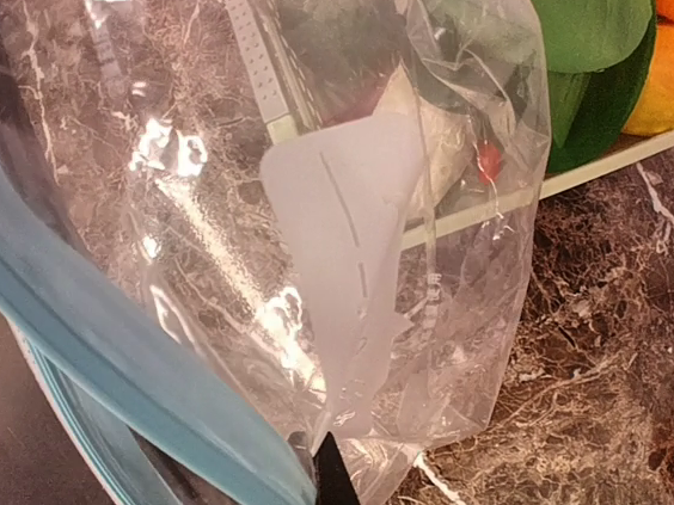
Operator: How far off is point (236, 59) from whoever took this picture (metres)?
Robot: 0.246 m
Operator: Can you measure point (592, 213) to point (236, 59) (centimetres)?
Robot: 24.5 cm
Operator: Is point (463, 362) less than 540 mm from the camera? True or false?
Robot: True
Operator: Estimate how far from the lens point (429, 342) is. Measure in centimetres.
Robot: 21.7 cm
